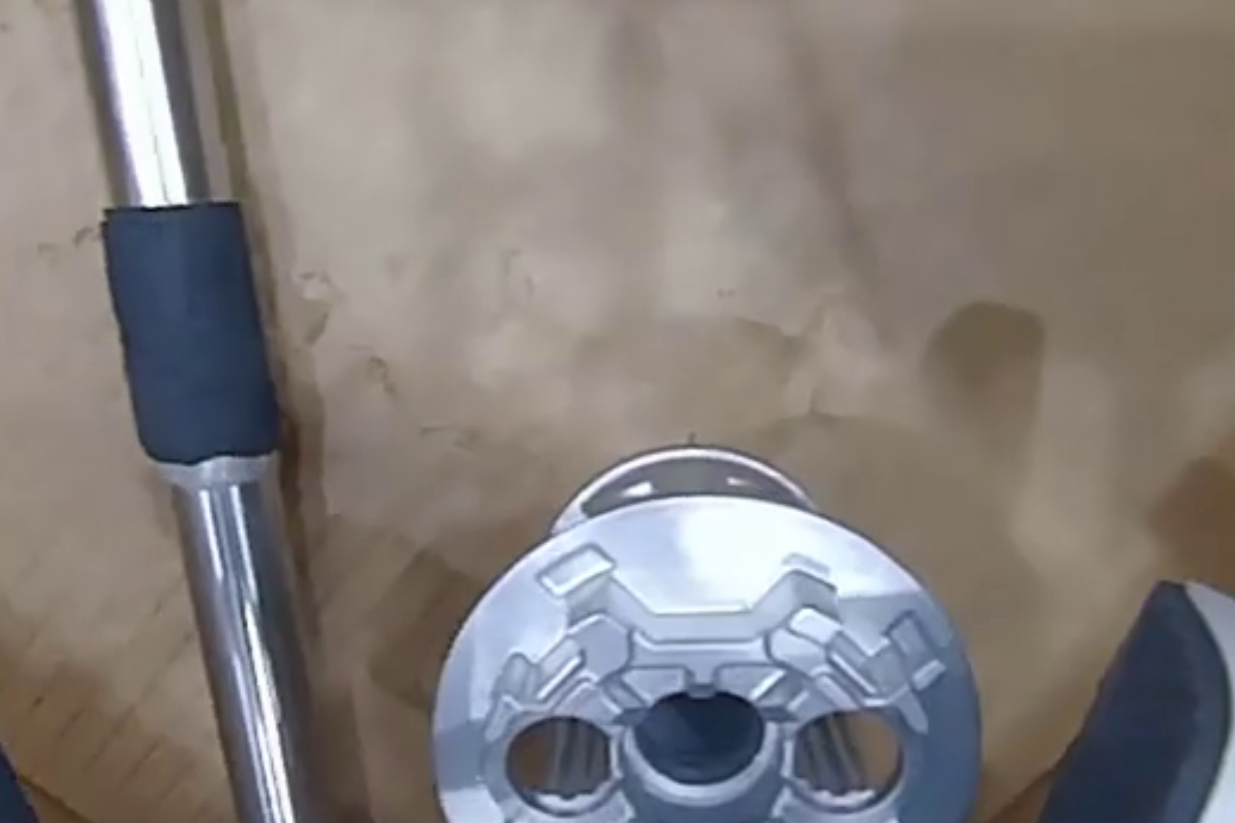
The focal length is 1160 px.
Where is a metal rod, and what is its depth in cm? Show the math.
Location: (153, 82)
Opposite edges: (104, 150), (228, 129)
Size in pixels = sqrt((228 - 104)^2 + (150 - 129)^2) = 126 px
Physical size ≈ 1.6 cm
Distance from the camera = focal length * physical size / size in pixels = 1160 * 1.6 / 126 = 14.7 cm
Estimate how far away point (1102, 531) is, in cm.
17.7
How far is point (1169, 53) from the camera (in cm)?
15.2
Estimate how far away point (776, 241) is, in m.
0.163
